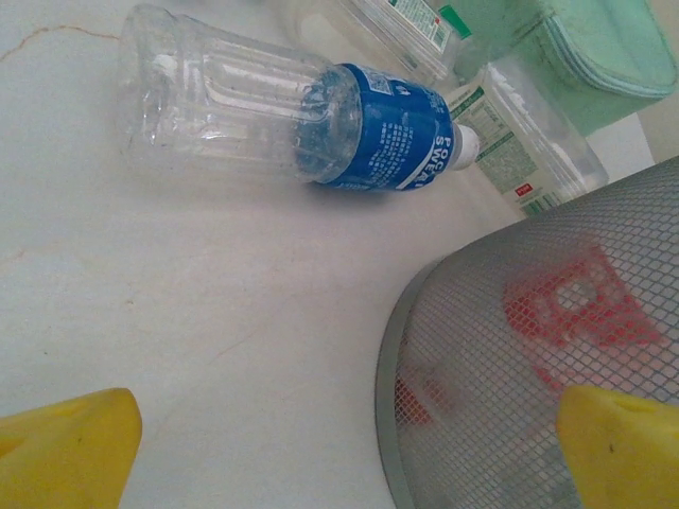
If an outpainting tool extended the scene outward past the blue-labelled bottle seen at (297, 122), away from the green-and-white-labelled bottle seen at (517, 151), which border would grow, left or right?
Answer: left
Advising a photographer using on-camera flash on two matching objects: which risks being underexposed, the green-and-white-labelled bottle seen at (517, 151) or the blue-labelled bottle seen at (297, 122)?
Answer: the green-and-white-labelled bottle
Scanning the camera image from right to left, does the green-and-white-labelled bottle seen at (517, 151) show up earlier than the gripper?
Answer: yes
For a time-of-flight sensor at the lens, would the green-and-white-labelled bottle seen at (517, 151) or the blue-labelled bottle seen at (297, 122) return its echo later? Answer the blue-labelled bottle seen at (297, 122) or the green-and-white-labelled bottle seen at (517, 151).
Answer: the green-and-white-labelled bottle
